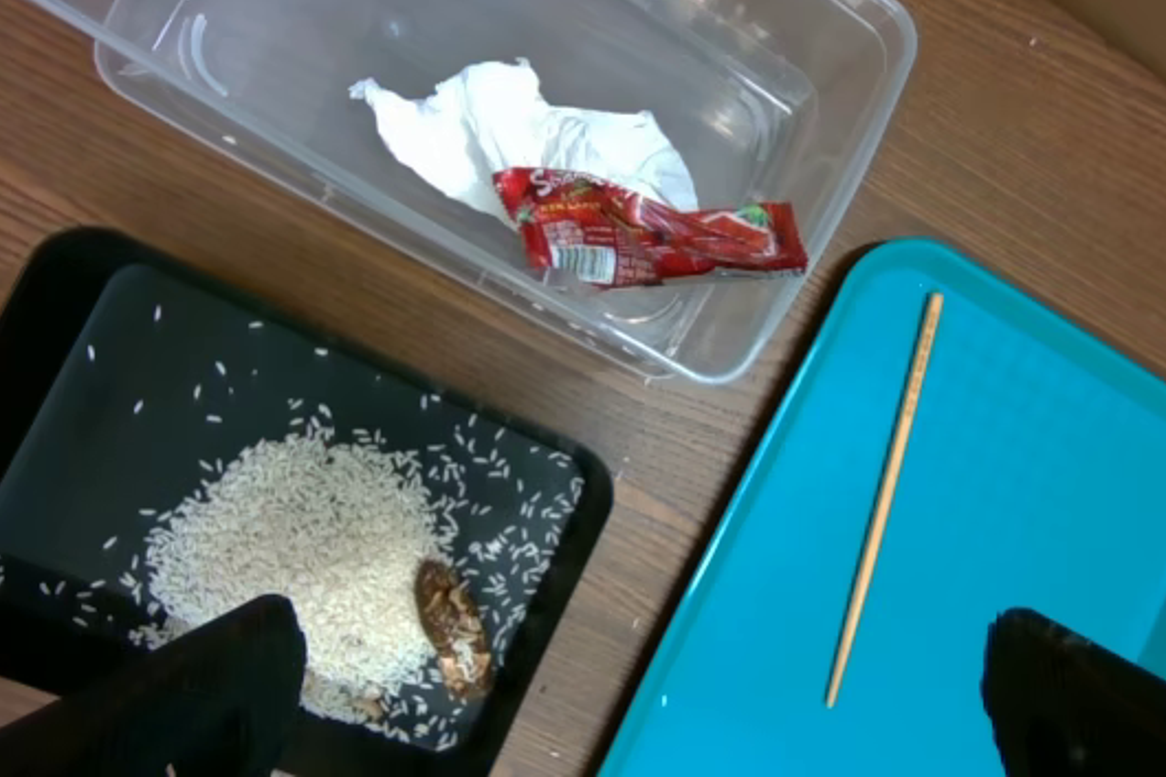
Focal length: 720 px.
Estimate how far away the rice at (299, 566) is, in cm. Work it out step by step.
True span ≈ 12.1 cm
Edges: (162, 526), (411, 599)
Span in pixels = √((411 - 162)² + (599 - 526)²) = 259 px
Depth = focal length · true span / span in pixels = 720 · 12.1 / 259 = 33.6 cm
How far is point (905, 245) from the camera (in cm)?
39.8
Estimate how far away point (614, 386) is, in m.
0.380
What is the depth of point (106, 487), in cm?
33.1
